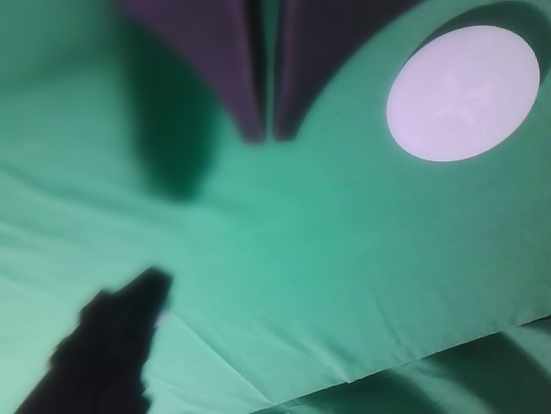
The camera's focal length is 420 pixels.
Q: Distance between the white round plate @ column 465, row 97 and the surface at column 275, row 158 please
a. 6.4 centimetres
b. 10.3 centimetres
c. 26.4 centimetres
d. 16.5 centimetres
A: d
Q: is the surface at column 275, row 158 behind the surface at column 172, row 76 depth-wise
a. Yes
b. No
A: a
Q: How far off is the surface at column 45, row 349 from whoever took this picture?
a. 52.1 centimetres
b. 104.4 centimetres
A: a
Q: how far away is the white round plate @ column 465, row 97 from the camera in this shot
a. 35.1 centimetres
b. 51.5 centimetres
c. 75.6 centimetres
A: a
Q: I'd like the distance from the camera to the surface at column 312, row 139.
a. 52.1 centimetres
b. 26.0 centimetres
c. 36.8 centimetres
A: c
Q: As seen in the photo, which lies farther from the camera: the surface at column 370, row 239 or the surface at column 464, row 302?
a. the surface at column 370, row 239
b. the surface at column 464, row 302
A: b
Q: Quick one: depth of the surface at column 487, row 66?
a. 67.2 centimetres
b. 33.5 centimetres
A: b
